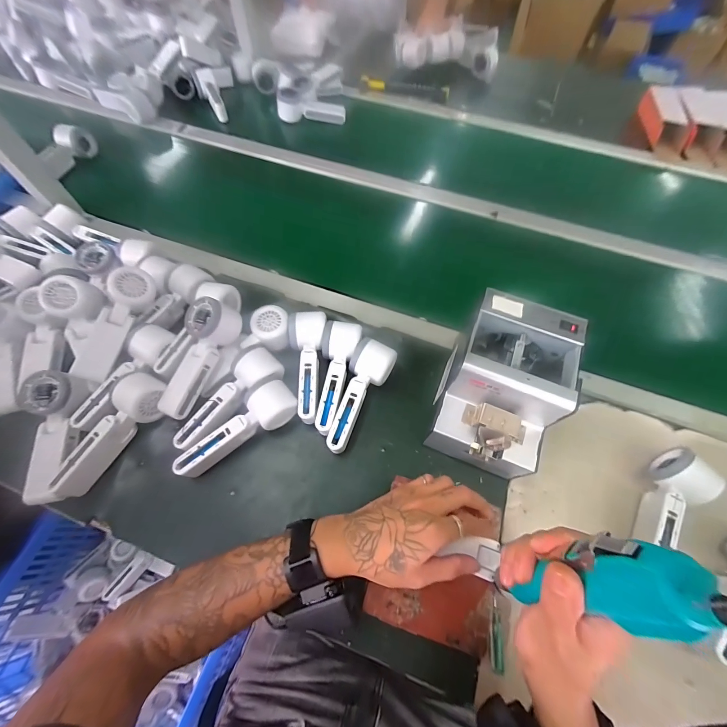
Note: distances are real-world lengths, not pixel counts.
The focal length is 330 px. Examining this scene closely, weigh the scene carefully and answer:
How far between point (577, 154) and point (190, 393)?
1.092 meters

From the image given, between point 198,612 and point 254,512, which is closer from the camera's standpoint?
point 198,612

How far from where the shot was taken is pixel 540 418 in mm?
390

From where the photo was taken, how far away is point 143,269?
494mm

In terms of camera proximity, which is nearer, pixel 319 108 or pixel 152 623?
pixel 152 623

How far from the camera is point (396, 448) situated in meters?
0.455

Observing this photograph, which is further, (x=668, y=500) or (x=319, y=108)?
(x=319, y=108)

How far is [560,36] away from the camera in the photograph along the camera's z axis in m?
1.866

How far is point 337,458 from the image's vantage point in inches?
17.60

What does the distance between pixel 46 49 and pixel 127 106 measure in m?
0.271

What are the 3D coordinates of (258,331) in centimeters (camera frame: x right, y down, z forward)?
(-15.2, -4.6, 47.4)

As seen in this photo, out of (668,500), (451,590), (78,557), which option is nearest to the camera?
(451,590)

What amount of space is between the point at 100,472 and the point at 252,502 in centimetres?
19.6

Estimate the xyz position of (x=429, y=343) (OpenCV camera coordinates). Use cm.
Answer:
(10.8, -3.2, 53.0)

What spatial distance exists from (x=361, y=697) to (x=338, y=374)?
0.420m

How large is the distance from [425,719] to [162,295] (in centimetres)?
69.4

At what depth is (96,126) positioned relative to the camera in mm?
936

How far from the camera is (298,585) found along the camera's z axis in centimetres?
31.4

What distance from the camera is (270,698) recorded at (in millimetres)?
427

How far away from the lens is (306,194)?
1149 millimetres

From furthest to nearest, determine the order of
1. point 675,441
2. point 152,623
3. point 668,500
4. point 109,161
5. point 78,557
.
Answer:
1. point 109,161
2. point 78,557
3. point 675,441
4. point 668,500
5. point 152,623

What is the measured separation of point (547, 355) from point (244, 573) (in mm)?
411

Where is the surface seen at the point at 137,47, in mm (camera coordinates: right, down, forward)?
(-532, -744, 769)
